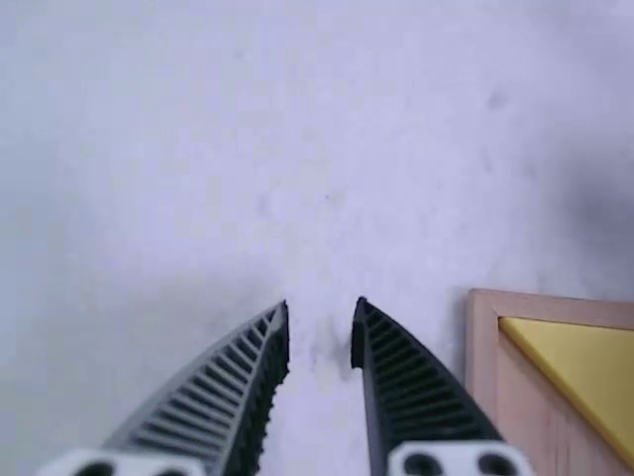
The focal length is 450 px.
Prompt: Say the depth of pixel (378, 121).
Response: 187 millimetres

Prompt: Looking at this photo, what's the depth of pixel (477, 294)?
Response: 165 millimetres

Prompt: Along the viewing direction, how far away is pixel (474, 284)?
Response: 170 millimetres

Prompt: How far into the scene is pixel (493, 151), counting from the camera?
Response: 182 millimetres

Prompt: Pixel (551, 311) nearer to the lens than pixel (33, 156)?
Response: Yes

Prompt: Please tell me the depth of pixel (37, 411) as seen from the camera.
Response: 165 millimetres

